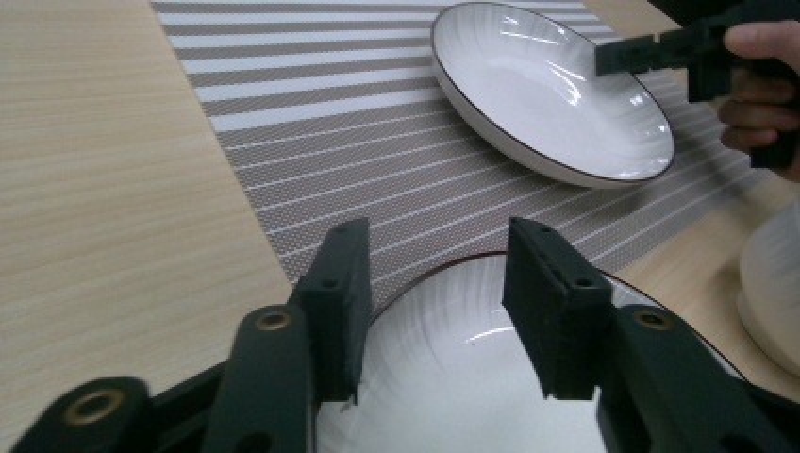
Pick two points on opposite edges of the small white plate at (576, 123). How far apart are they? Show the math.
True span ≈ 17.2 cm
Edge pixels: (436, 23), (660, 173)
Span in the image = sqrt((660 - 436)^2 + (173 - 23)^2) = 270 px
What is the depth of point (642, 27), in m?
0.506
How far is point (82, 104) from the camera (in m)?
0.184
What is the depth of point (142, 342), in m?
0.137
